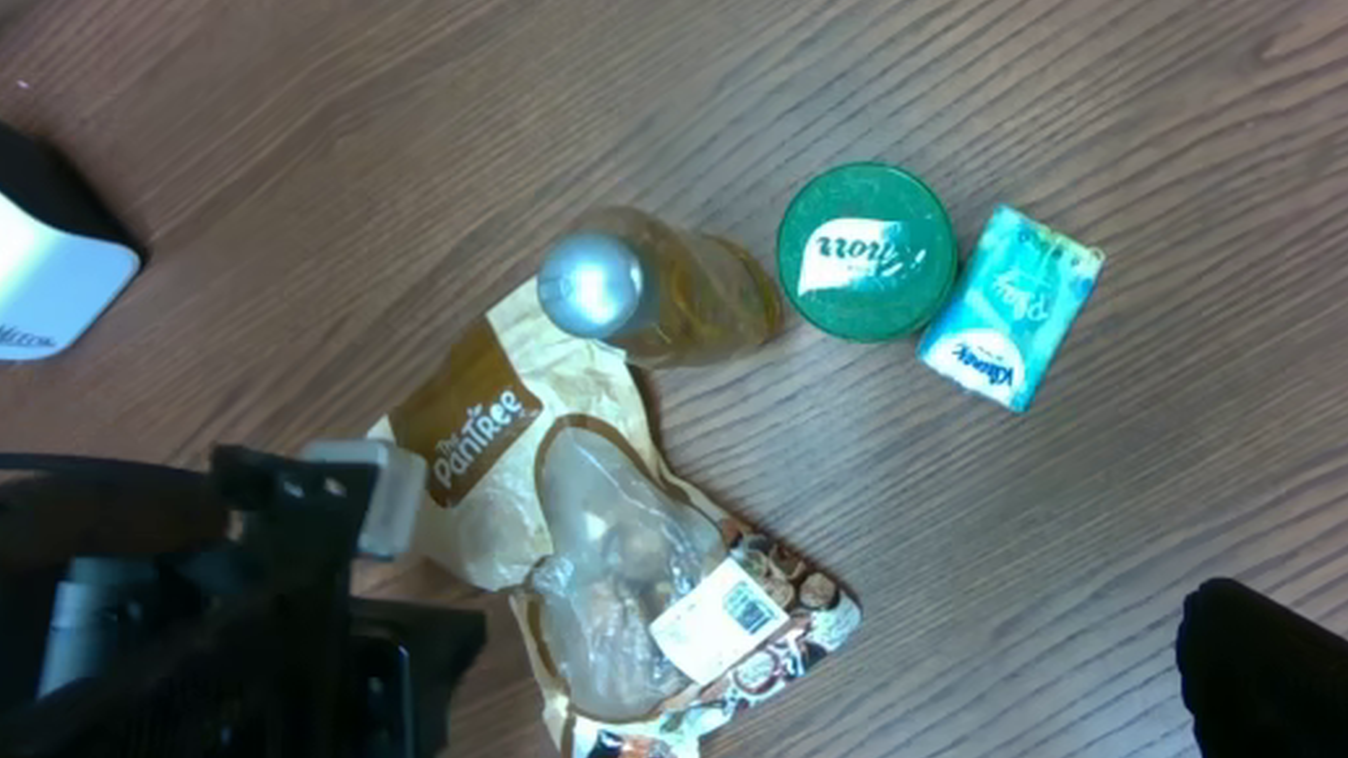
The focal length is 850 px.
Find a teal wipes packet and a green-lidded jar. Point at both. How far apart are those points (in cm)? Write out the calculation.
Teal wipes packet: at (997, 334), depth: about 35.1 cm
Green-lidded jar: at (869, 251), depth: about 29.9 cm
Difference in the image plane: about 6.6 cm
Depth difference = 35.1 - 29.9 = 5.2 cm
Straight-line distance = sqrt(difference in the image plane^2 + depth difference^2) = sqrt(6.6^2 + 5.2^2) = 8.4 cm
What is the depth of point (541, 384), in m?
0.375
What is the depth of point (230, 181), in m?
0.450
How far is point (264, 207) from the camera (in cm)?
44.6
